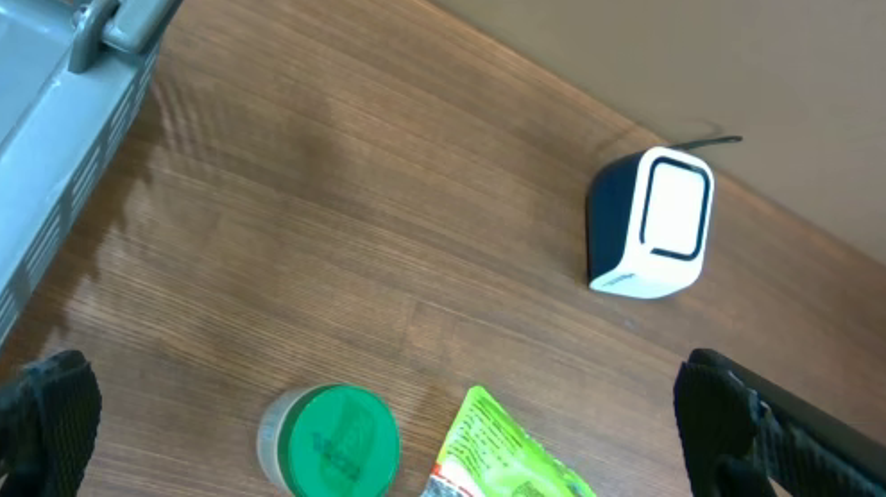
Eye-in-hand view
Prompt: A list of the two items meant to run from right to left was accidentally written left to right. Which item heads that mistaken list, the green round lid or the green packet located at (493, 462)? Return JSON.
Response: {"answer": "the green round lid"}

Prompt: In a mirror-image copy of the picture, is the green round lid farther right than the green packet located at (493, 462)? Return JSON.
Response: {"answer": "yes"}

